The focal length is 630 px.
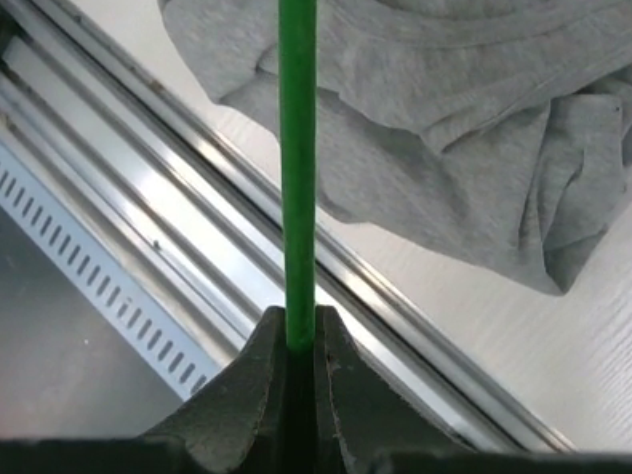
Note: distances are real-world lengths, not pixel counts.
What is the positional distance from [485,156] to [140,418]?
0.308 meters

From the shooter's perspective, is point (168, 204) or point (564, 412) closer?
point (564, 412)

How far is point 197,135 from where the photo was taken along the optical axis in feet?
1.333

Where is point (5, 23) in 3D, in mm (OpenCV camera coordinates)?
(-225, -155, 449)

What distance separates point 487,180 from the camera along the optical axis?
0.281 m

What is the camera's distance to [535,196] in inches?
10.98

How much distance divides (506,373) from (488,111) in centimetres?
15.4

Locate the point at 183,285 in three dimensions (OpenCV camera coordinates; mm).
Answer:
(-88, 32, 419)

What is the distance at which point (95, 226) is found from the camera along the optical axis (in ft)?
1.452

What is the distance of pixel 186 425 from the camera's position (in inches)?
3.12

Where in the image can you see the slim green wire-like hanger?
[296,79]

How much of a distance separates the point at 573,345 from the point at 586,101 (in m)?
0.133

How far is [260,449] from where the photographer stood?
70 mm

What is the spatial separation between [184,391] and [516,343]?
0.220 meters

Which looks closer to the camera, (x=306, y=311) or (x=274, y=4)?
(x=306, y=311)

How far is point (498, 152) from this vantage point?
0.906ft

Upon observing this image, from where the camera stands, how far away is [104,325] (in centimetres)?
45.0
